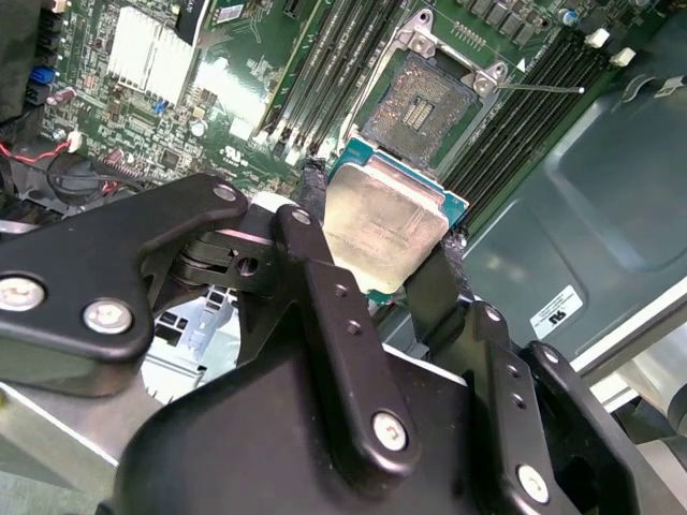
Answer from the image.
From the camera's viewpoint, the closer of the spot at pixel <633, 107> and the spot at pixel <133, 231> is the spot at pixel <133, 231>.
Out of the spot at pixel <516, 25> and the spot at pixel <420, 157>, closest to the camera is the spot at pixel <516, 25>.
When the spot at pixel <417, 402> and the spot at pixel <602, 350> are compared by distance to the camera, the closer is the spot at pixel <417, 402>.
